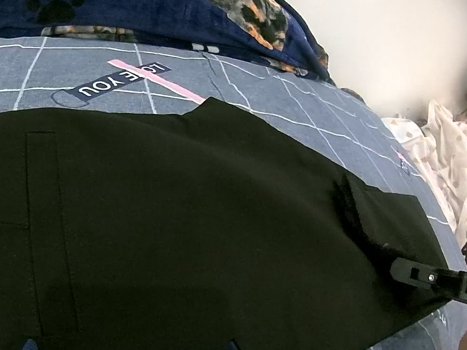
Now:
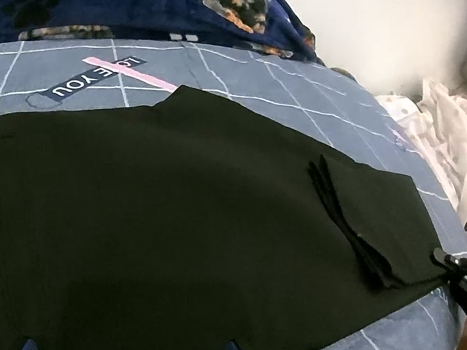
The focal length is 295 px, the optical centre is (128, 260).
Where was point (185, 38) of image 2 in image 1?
[206, 49]
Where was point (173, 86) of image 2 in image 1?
[197, 96]
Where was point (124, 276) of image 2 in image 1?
[163, 286]
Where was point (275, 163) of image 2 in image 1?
[297, 181]
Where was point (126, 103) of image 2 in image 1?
[154, 109]
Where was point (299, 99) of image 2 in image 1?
[313, 118]
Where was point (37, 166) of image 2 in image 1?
[73, 166]
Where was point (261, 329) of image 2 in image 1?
[287, 342]
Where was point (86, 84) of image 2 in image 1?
[113, 86]
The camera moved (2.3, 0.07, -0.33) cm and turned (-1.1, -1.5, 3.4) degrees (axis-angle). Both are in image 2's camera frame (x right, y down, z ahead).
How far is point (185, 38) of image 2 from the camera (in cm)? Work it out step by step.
Same point in image 1: (206, 49)
Lens distortion: too large to triangulate
Depth by eye ~ 36.3 cm
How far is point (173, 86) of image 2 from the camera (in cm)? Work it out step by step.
Same point in image 1: (197, 96)
Lens distortion: too large to triangulate
Depth by eye ~ 27.9 cm
